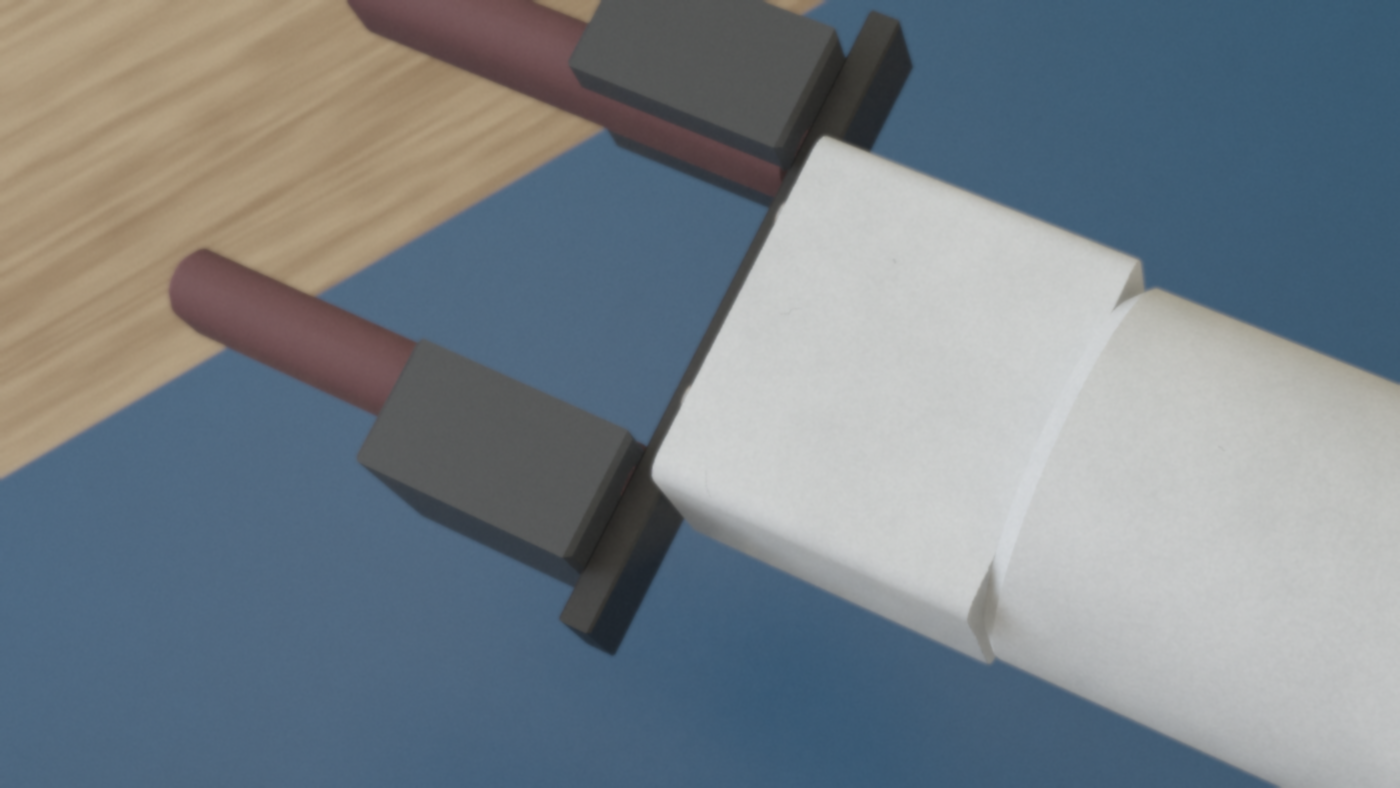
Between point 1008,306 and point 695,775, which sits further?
point 695,775

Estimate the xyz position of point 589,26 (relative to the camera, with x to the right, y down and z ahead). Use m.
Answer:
(-0.019, -0.062, 0.440)

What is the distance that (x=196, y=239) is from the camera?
63.71 inches

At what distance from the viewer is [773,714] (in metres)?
0.57

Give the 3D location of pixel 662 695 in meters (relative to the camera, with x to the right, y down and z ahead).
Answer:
(-0.008, 0.066, 0.571)

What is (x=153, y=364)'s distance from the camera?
62.33 inches

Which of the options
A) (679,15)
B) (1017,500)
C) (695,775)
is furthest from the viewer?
(695,775)

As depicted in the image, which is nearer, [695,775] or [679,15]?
[679,15]

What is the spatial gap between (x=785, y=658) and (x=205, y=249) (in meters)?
0.18

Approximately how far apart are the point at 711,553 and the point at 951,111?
0.13 metres

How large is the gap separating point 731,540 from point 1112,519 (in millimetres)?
76

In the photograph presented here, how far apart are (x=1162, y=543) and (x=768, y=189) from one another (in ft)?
0.34

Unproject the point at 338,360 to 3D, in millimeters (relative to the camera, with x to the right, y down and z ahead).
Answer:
(-61, -6, 438)

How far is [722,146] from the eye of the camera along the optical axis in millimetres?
438

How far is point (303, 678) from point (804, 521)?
205 mm

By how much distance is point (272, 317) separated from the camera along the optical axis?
0.44 meters

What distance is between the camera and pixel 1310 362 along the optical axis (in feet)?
1.30

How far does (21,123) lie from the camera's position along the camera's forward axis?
1.66 m

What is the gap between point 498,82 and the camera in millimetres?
465

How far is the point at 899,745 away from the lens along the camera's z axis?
0.56 m

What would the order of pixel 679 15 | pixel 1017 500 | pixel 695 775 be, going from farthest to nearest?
pixel 695 775 → pixel 679 15 → pixel 1017 500

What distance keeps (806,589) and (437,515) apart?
0.506 ft

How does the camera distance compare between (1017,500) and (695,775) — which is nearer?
(1017,500)
